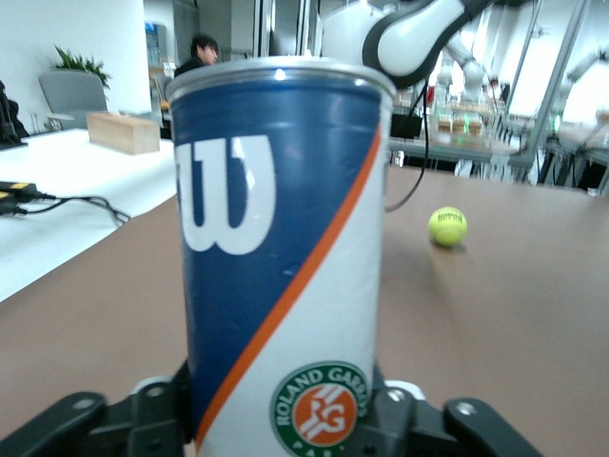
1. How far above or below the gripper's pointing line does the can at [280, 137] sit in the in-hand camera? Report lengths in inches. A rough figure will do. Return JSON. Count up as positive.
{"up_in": 4}
